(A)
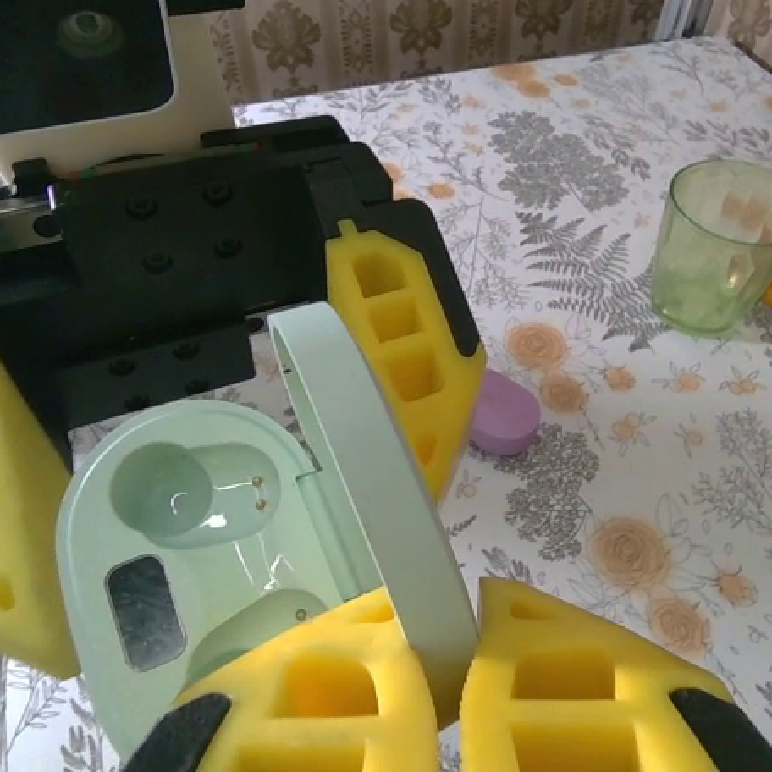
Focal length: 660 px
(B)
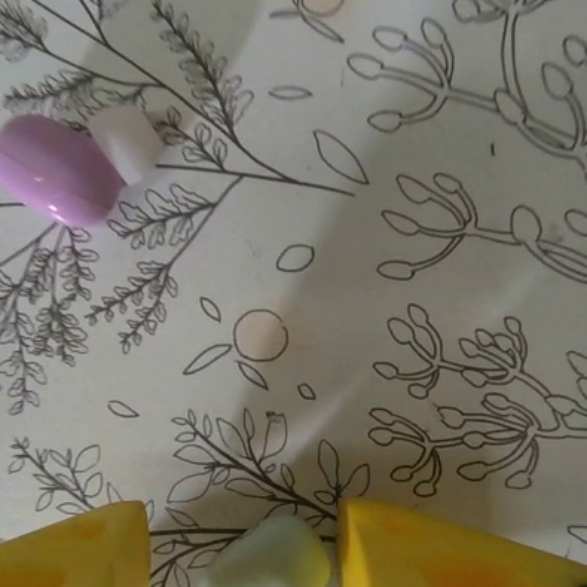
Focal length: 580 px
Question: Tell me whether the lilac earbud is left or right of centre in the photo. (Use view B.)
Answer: Left.

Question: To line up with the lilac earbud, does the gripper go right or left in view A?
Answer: Right.

